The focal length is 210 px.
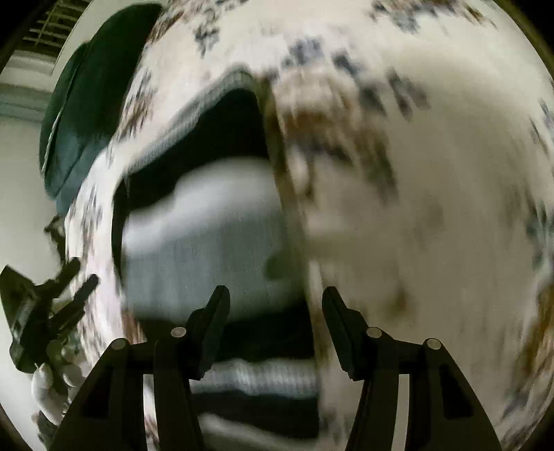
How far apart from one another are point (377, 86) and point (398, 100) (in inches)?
1.01

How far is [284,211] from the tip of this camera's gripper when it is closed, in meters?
0.086

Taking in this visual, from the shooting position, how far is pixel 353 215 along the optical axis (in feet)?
0.547

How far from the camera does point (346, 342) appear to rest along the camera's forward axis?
76 mm

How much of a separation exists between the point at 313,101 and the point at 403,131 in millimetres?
96

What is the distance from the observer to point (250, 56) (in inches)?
8.71

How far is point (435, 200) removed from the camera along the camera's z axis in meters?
0.136

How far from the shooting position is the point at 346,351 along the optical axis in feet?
0.243

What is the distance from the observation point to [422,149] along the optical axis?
140 mm

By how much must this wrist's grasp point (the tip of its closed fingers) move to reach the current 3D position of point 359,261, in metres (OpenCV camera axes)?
(0.066, -0.017, 0.032)

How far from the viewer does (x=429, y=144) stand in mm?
137

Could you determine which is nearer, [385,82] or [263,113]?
[385,82]

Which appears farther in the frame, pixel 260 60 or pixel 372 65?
pixel 260 60

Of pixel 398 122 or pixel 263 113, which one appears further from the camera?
pixel 263 113

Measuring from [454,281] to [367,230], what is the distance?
0.296 feet

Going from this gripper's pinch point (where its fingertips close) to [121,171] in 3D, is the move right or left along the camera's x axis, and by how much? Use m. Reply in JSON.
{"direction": "left", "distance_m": 0.322}

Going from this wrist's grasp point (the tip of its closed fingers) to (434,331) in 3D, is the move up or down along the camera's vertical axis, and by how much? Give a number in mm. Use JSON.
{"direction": "down", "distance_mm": 42}

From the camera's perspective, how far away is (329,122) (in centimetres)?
17.9

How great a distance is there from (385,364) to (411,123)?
18.9 centimetres

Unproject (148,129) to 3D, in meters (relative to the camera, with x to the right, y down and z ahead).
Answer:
(-0.238, -0.199, 0.308)

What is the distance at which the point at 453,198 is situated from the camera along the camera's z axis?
0.128 metres

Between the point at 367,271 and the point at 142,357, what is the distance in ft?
0.525

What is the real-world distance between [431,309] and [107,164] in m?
0.649

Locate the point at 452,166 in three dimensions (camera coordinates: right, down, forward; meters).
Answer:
(0.149, -0.059, 0.127)

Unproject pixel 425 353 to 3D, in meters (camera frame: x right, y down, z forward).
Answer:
(0.059, 0.046, 0.060)
